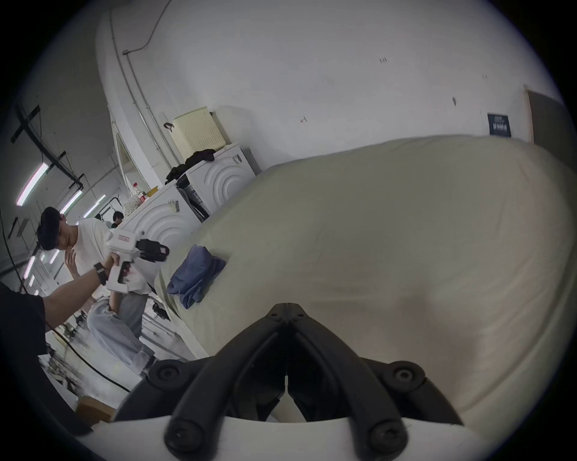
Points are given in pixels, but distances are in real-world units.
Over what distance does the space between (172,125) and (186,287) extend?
1.469m

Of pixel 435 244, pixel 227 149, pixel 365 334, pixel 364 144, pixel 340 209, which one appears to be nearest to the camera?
pixel 365 334

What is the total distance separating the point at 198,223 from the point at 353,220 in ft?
3.423

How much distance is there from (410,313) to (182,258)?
2.749 ft

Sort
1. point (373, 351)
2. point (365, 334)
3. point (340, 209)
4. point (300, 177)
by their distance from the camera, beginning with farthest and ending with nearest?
1. point (300, 177)
2. point (340, 209)
3. point (365, 334)
4. point (373, 351)

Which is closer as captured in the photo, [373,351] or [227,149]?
[373,351]

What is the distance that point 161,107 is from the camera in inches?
51.73

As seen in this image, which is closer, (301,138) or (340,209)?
(340,209)

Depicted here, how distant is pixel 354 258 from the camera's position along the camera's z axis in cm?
29.5

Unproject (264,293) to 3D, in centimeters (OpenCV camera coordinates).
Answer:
(-4.8, 12.5, 32.3)

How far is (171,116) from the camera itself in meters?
1.448

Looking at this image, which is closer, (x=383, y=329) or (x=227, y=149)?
(x=383, y=329)

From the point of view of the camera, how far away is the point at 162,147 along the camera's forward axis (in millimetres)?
1456

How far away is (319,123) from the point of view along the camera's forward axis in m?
0.979

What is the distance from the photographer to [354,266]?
0.282 metres

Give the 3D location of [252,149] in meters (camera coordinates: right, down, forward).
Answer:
(-0.329, -0.747, 1.427)

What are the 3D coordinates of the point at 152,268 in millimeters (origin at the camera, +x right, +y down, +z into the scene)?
(-826, 230, 809)

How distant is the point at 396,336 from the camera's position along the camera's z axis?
0.161 meters

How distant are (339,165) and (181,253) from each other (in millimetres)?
872

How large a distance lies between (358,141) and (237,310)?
109.7 cm

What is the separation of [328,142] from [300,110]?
11.73 inches

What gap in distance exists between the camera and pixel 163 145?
1.455 m

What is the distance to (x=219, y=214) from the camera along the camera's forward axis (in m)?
0.946
